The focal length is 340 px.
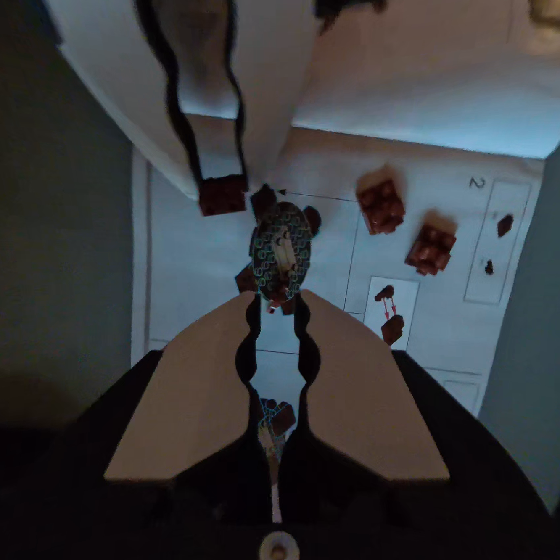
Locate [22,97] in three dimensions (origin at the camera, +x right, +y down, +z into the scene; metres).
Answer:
(-0.108, -0.073, 0.153)

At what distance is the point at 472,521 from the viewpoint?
2.05 inches

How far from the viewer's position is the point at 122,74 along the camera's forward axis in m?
0.102

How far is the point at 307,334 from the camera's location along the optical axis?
0.099 metres

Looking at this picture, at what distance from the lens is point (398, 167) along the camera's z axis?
156mm

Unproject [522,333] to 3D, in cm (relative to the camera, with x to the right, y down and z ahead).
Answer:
(11.9, 2.8, 16.4)

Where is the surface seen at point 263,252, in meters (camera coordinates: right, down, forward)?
(-0.008, -0.010, 0.159)

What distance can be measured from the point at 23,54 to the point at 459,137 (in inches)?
7.26

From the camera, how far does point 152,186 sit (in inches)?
6.17

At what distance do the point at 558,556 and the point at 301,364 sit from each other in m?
0.070

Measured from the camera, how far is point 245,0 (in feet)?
0.313

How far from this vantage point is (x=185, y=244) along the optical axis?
0.520 feet

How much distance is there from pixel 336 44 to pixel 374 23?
0.017 meters

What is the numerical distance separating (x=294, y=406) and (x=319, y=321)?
8.1 cm

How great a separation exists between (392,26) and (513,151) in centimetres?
7.3

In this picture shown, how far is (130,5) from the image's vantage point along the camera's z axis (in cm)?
9.3

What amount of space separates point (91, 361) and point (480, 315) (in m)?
0.191

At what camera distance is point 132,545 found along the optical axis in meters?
0.045
